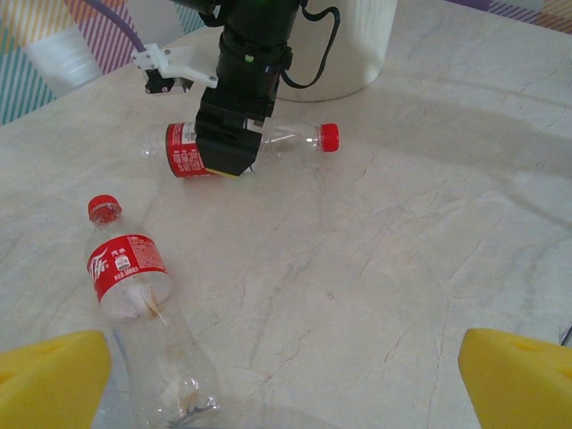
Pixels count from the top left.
(1) Are my finger tips less than 30 centimeters off from the bottle seen at 173,383? Return a boolean.
Solution: True
